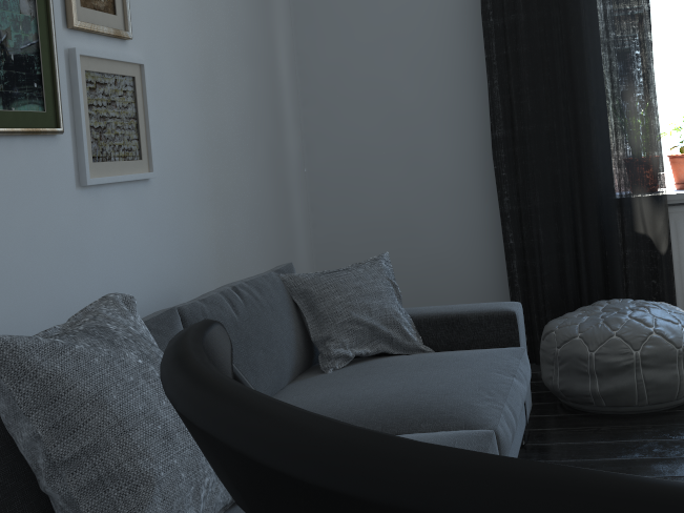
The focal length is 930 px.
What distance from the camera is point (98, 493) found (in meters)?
1.66

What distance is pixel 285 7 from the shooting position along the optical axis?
4.61 m

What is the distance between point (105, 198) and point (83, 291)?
31cm

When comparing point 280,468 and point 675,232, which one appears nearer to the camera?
point 280,468

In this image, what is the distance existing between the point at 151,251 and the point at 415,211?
179 centimetres

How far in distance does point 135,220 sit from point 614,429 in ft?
6.08

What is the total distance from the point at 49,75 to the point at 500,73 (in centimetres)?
233

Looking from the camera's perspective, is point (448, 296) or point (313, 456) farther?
point (448, 296)

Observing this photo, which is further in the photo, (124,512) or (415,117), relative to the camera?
(415,117)

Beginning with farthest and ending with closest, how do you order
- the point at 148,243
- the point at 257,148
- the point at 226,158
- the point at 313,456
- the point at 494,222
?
the point at 494,222 → the point at 257,148 → the point at 226,158 → the point at 148,243 → the point at 313,456

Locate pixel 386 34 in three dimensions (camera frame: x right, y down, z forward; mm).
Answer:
(218, -1117, 4575)

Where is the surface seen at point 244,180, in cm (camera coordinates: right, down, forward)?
(-42, -33, 399)

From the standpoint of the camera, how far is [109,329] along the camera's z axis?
1.89 meters

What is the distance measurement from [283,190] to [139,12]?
145 cm

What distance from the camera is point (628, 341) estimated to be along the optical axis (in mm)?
3495

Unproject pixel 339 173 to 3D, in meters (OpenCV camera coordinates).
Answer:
(-0.01, -0.42, 4.73)

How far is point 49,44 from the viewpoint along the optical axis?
2.63 metres

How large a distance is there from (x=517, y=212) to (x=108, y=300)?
2686 millimetres

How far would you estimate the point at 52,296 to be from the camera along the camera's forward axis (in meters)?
2.64

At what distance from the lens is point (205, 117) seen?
3.64 meters

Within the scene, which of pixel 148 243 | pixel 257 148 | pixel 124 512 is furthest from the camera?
pixel 257 148

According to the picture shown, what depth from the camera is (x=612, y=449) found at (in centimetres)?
321

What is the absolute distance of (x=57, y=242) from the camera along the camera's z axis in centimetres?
266
